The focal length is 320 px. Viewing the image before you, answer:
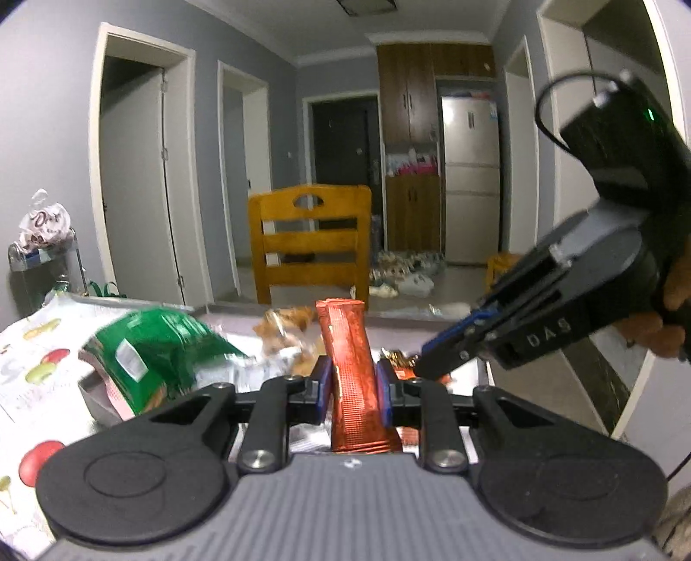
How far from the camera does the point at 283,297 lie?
2654 millimetres

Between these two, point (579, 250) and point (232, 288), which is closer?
point (579, 250)

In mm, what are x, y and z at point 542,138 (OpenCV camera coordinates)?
(1337, -1042, 1774)

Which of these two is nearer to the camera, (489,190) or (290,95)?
(489,190)

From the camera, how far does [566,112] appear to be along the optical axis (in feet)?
4.729

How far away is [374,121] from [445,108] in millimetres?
1100

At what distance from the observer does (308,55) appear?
3322mm

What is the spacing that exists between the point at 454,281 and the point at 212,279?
211.1 cm

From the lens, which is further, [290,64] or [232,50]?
[290,64]

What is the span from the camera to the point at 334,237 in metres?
1.041

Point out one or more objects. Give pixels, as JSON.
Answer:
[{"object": "long orange-red packet", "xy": [346, 345]}]

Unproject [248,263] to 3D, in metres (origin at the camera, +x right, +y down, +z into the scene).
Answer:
(-1.162, -0.275, 3.502)

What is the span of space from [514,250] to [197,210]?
8.941 ft

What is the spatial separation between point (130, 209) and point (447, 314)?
274.0 cm

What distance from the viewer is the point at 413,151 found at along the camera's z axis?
3.386 meters

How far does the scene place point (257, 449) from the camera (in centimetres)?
6.3

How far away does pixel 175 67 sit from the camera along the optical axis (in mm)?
1760

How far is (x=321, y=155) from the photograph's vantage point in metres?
3.949
